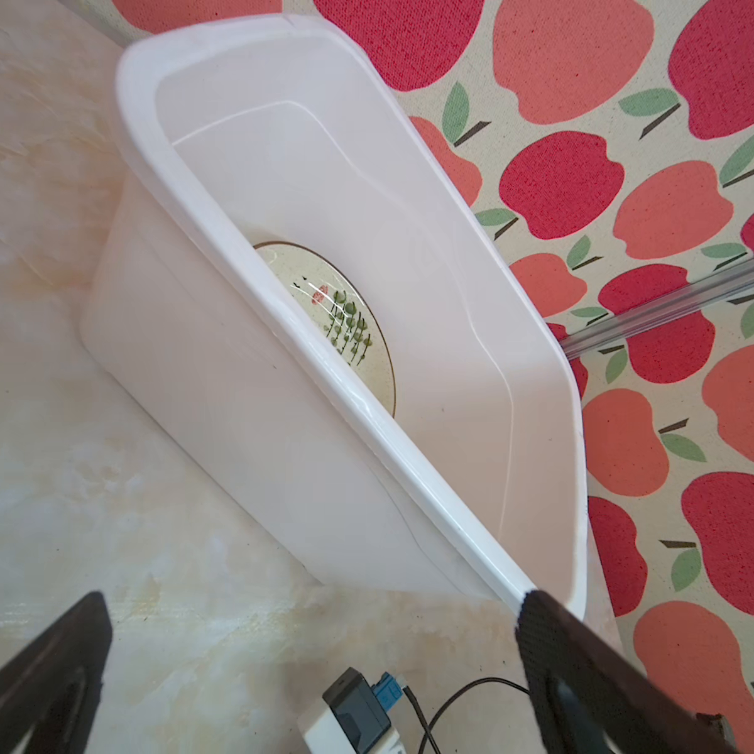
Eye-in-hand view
Q1. How far away is the white plastic bin at column 273, row 145 from the hand's fingertips?
A1. 12.3 inches.

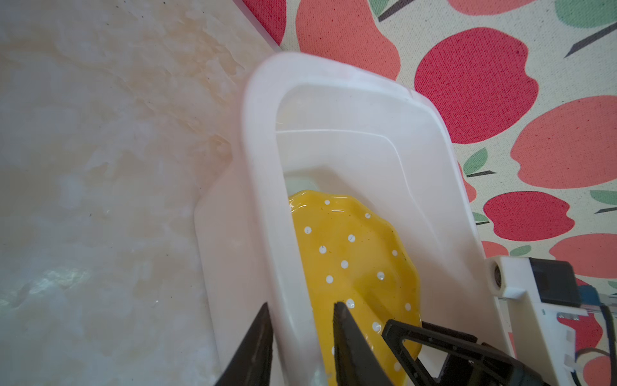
Q2. How far away is the white plastic bin at column 373, row 148 from the hand's fingertips?
A2. 6.8 inches.

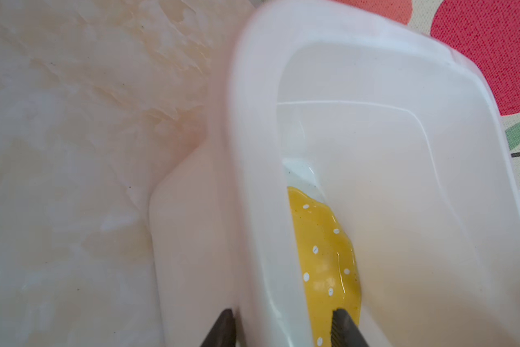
Q3. How far away is the white plastic bin at column 452, row 286 from the hand's fingertips?
A3. 7.5 inches.

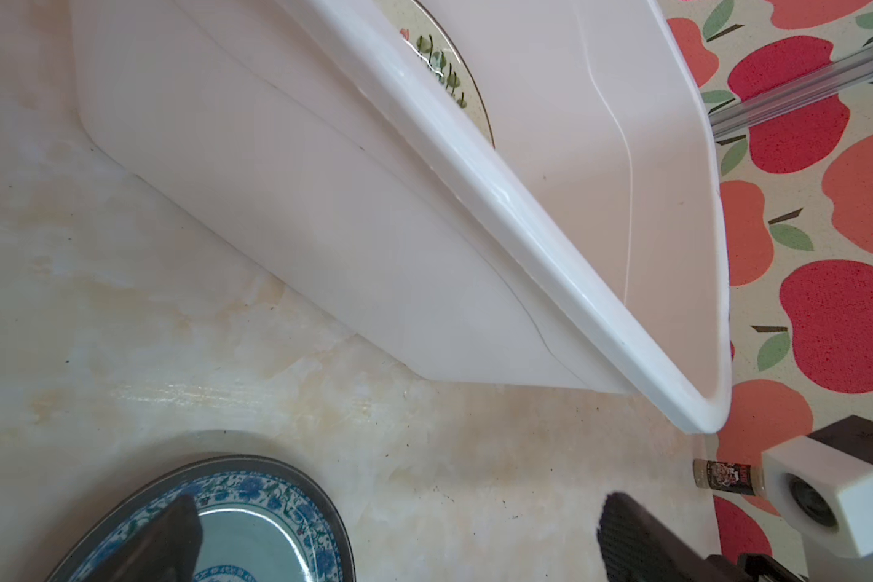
Q4. How far away is the white plastic bin at column 532, row 262 from the hand's fingertips?
A4. 2.8 inches.

